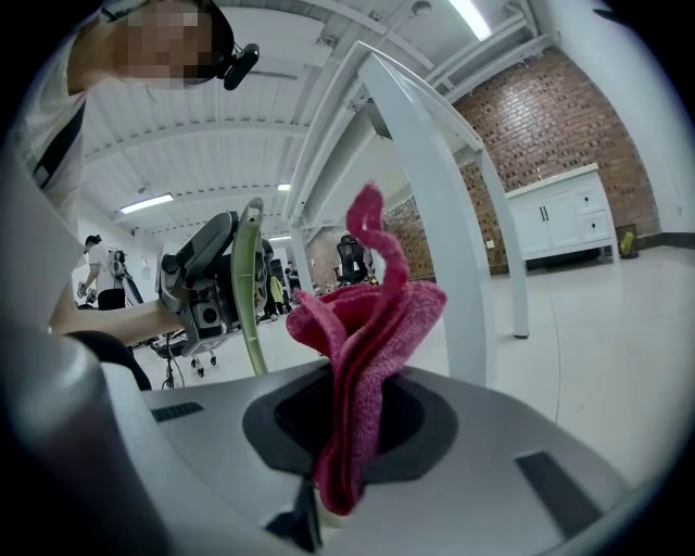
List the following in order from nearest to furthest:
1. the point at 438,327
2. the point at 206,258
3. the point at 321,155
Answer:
the point at 206,258
the point at 321,155
the point at 438,327

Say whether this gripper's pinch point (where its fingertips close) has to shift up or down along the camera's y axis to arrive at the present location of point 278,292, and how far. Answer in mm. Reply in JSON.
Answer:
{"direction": "down", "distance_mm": 219}

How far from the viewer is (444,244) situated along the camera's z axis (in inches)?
6.77

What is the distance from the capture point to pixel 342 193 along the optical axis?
52.7cm

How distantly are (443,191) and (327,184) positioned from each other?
0.430 m

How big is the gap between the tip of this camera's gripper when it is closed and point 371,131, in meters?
0.403

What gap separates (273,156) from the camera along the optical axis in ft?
8.052

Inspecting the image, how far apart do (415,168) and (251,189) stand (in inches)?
164.54

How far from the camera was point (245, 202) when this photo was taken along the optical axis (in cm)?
352.6

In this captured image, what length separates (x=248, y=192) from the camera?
10.055 ft

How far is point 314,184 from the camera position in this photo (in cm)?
50.3

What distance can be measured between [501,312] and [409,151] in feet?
3.045

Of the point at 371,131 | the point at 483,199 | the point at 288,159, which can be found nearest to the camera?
the point at 371,131

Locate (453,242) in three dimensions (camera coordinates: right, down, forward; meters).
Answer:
(0.112, -0.039, 0.163)

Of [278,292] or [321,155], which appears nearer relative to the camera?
[321,155]

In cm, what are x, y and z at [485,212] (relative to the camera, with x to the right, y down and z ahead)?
(164.0, -80.4, 160.1)

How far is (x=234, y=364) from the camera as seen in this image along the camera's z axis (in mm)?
825

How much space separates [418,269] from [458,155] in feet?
7.580

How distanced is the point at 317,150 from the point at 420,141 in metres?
0.348

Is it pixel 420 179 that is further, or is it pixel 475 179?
pixel 475 179

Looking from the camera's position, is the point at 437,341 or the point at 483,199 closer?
the point at 437,341

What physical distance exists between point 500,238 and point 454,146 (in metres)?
1.766

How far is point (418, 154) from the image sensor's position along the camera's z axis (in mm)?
166

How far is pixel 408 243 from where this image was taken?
272.7 cm

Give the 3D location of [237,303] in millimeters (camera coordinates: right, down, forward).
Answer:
(-121, 27, 151)

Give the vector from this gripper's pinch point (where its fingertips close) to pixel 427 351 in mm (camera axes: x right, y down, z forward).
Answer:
(306, 241, 482)

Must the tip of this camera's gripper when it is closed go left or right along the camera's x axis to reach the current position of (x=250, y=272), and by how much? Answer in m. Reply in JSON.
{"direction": "left", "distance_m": 0.103}
